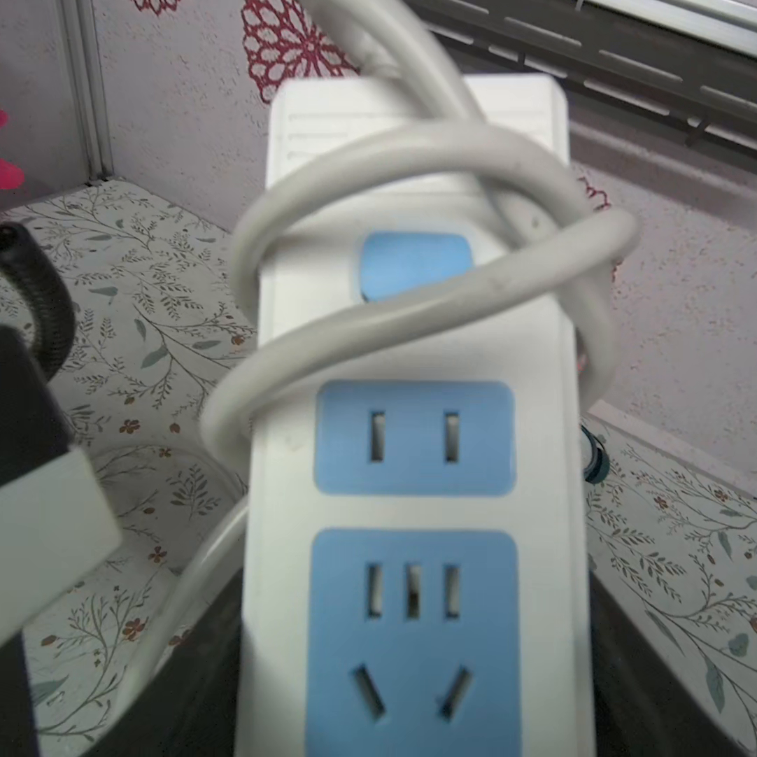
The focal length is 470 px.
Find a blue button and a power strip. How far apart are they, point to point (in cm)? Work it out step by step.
Blue button: at (403, 258), depth ≈ 8.1 cm
Power strip: at (417, 567), depth ≈ 7.6 cm
Difference in the image plane ≈ 4.8 cm
Depth difference = 8.1 - 7.6 = 0.5 cm
Total distance = sqrt(difference in the image plane^2 + depth difference^2) = sqrt(4.8^2 + 0.5^2) = 4.8 cm
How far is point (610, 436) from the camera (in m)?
0.606
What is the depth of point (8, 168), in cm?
63.6
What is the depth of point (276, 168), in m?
0.085
